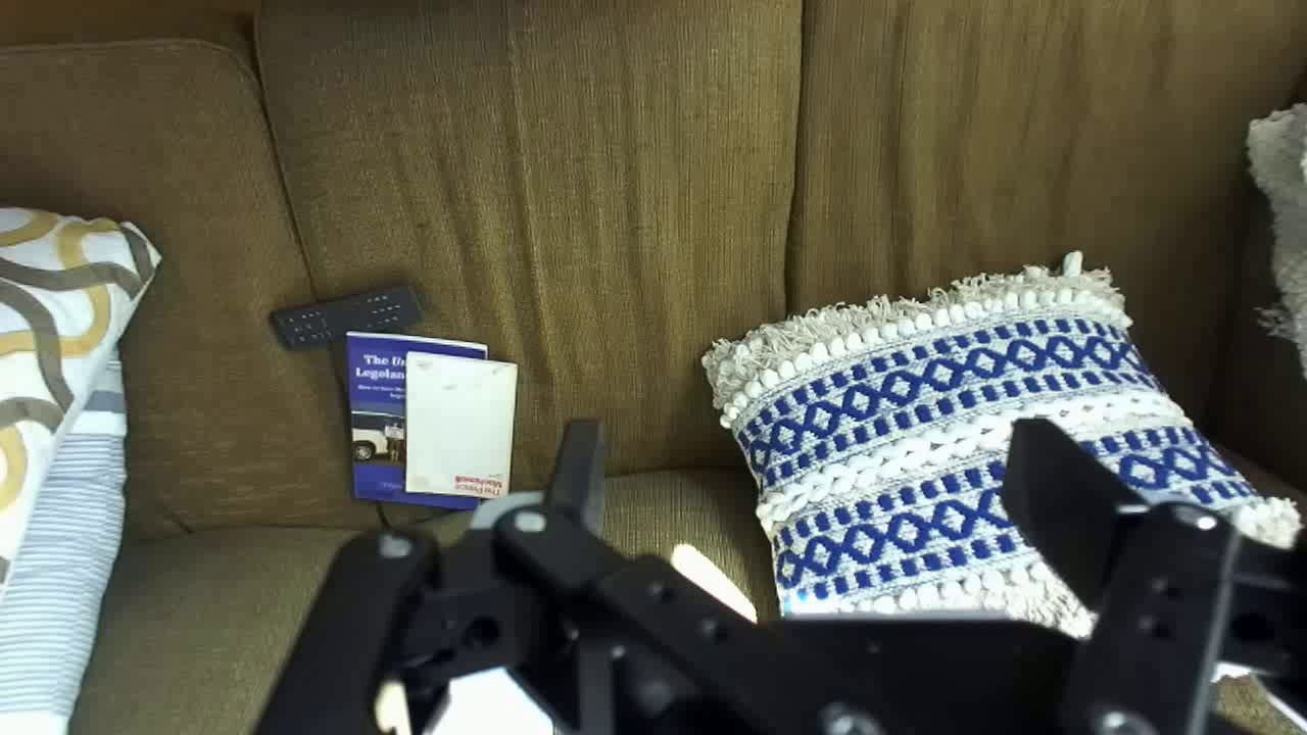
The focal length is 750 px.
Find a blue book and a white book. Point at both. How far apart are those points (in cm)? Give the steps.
Blue book: at (379, 427), depth ~ 89.9 cm
White book: at (461, 389), depth ~ 87.9 cm
Difference in the image plane ~ 11.3 cm
Depth difference = 89.9 - 87.9 = 2.0 cm
Total distance = sqrt(difference in the image plane**2 + depth difference**2) = sqrt(11.3**2 + 2.0**2) = 11.5 cm
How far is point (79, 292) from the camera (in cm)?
73.0
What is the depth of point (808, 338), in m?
0.807
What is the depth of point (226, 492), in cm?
93.5
